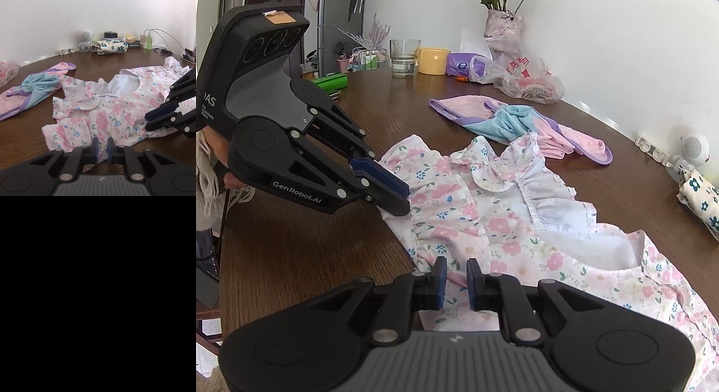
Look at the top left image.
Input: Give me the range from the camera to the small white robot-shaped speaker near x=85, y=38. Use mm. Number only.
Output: 591
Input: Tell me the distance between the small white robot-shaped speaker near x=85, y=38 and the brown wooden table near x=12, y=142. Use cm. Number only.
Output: 58.1
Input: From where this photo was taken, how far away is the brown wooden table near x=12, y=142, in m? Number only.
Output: 0.172
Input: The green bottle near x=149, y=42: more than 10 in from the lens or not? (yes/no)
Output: Yes
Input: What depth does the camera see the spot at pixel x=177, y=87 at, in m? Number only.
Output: 0.167
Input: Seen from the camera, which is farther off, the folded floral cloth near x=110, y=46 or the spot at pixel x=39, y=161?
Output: folded floral cloth near x=110, y=46
